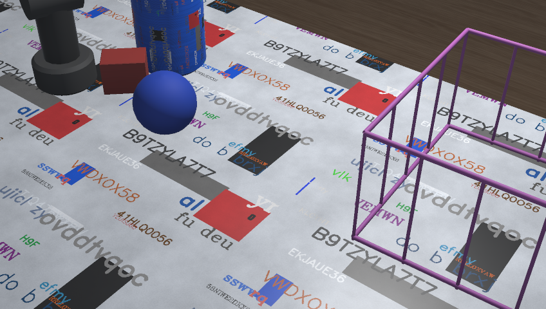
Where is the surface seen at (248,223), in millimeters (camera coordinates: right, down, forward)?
(-22, 63, 653)

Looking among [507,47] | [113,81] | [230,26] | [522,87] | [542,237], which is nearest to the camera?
[542,237]

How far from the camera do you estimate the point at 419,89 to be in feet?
2.097

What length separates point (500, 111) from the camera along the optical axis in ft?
2.374

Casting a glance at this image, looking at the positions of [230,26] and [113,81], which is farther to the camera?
[230,26]

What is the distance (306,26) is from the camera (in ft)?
8.913

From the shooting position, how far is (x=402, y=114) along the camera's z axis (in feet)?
2.597

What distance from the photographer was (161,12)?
0.786 meters

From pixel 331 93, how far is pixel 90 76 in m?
0.277

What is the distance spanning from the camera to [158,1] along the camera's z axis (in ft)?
2.553

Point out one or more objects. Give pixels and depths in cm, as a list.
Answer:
- block [123, 69]: 79.7 cm
- ball [164, 102]: 71.2 cm

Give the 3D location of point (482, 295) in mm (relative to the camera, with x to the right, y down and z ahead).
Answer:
(171, 115, 583)

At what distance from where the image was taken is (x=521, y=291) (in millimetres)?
555

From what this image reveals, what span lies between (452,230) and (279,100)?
0.853 feet

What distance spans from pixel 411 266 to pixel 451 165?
118 mm

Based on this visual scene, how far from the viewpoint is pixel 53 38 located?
0.779m

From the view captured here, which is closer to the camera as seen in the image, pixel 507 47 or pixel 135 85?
pixel 135 85

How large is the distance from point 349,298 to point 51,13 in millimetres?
437
